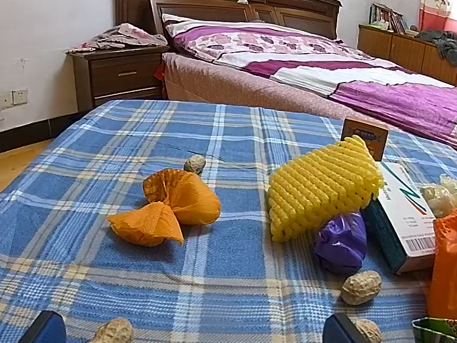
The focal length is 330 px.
est. length of the orange wrapper at pixel (168, 210): 37 millimetres
Euclidean distance the white-green box at pixel (401, 232) to the orange wrapper at pixel (168, 210): 152 millimetres
nearer the camera, the orange wrapper at pixel (168, 210) or the purple wrapper at pixel (341, 243): the purple wrapper
